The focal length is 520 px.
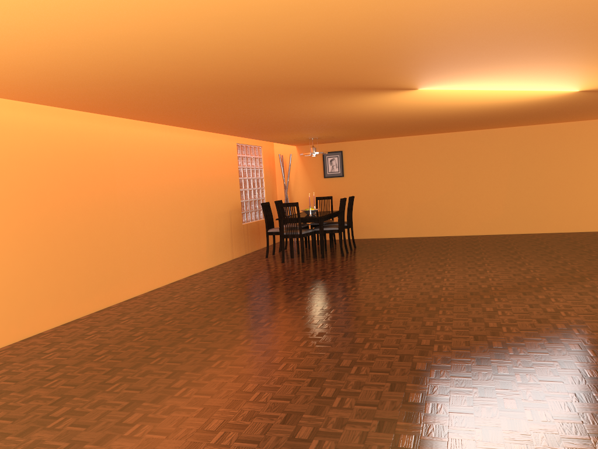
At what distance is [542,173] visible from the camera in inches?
322

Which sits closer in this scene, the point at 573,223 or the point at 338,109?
the point at 338,109

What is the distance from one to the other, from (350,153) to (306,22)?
694cm

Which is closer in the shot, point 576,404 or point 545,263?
point 576,404

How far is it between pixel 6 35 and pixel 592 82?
4248 mm

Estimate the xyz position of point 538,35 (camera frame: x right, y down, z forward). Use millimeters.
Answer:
(1224, -964, 2650)

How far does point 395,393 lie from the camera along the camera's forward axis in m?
2.51

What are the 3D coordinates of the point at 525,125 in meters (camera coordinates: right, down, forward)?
(3.59, -1.56, 8.18)

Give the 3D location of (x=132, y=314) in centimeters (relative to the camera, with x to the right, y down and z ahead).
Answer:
(-145, 79, 452)

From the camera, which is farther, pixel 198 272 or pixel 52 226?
pixel 198 272

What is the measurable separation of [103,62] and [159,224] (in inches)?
130

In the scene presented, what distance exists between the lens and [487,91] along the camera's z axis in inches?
173

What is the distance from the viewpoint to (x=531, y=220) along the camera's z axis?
829 cm

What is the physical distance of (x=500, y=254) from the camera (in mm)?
6447

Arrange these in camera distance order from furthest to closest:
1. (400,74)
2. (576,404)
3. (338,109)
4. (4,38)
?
(338,109) > (400,74) > (576,404) > (4,38)

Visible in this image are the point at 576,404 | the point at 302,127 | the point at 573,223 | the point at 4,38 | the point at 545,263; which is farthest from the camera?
the point at 573,223

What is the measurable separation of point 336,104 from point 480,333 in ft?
7.59

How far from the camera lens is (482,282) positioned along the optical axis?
16.1 ft

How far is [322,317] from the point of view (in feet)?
13.2

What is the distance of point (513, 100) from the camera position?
506cm

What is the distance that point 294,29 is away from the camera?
2263mm

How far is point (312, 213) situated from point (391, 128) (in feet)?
5.39

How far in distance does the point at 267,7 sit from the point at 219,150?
545 cm
